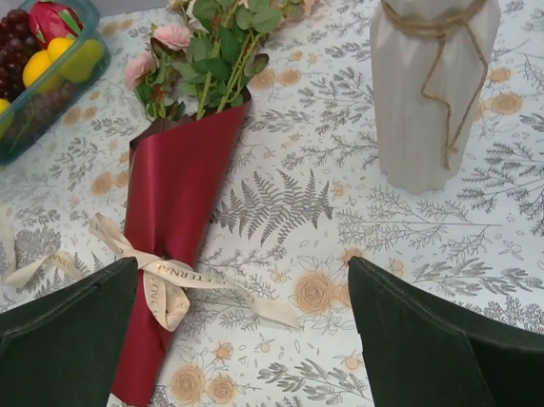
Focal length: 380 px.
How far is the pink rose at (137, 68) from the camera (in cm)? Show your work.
Physical span ≈ 5.8 cm
Opposite edges: (125, 81), (152, 54)
Apparent span = √((152 - 125)² + (81 - 54)²) = 38 px
Distance from the camera = focal length · physical span / apparent span = 380 · 5.8 / 38 = 58.0 cm
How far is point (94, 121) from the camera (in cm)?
63.6
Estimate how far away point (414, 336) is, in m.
0.090
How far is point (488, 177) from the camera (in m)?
0.378
